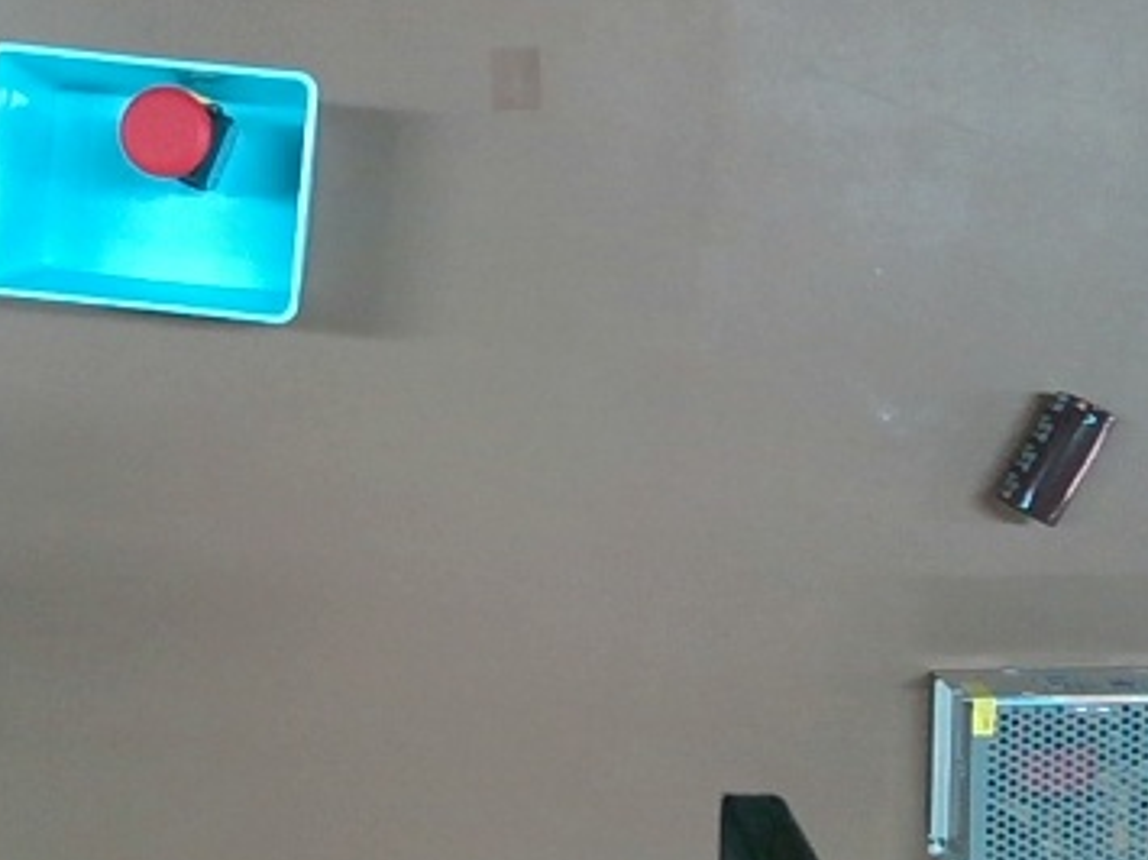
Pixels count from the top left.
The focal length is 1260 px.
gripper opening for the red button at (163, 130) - 4.0 centimetres.
